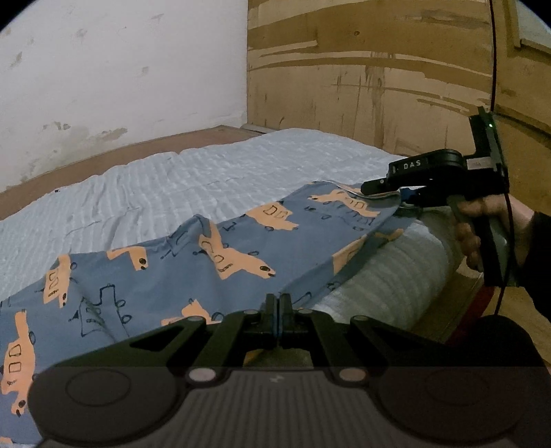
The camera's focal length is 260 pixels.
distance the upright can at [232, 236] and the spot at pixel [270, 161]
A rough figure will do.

The camera can't see the upright can from here.

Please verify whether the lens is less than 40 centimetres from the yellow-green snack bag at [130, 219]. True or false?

This image doesn't seem to have a yellow-green snack bag in it.

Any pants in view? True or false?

True.

